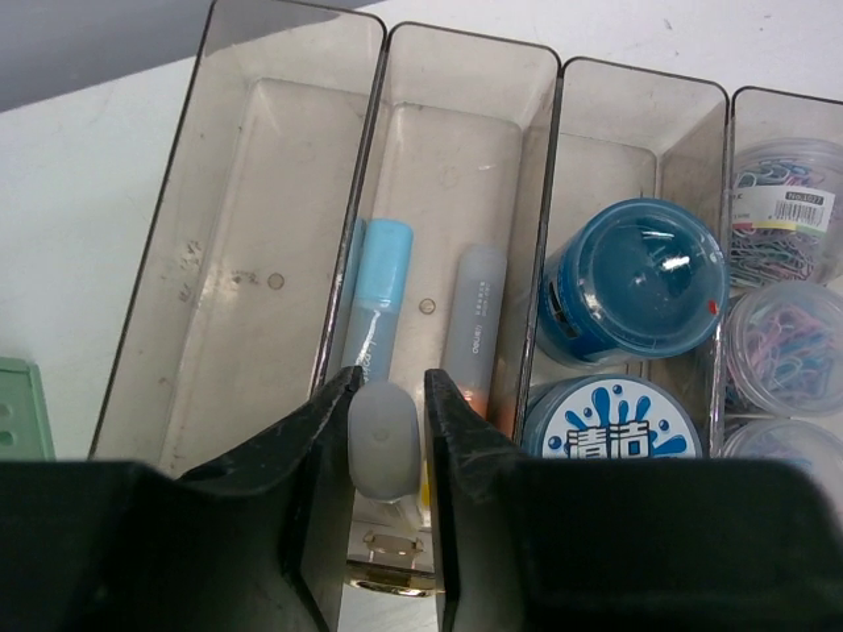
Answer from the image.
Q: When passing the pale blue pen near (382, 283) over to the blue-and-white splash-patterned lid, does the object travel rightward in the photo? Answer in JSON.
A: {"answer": "yes"}
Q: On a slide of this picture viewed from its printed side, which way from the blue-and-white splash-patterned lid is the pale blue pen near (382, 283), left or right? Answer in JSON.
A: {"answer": "left"}
